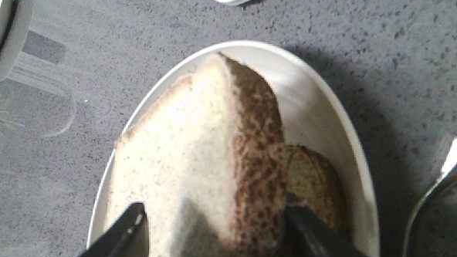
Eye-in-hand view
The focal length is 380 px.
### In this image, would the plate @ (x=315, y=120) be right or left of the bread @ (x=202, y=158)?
Right.

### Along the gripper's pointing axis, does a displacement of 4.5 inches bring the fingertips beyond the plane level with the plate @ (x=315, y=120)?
Yes.

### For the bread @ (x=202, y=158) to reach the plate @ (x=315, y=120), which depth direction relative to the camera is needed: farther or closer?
Farther.

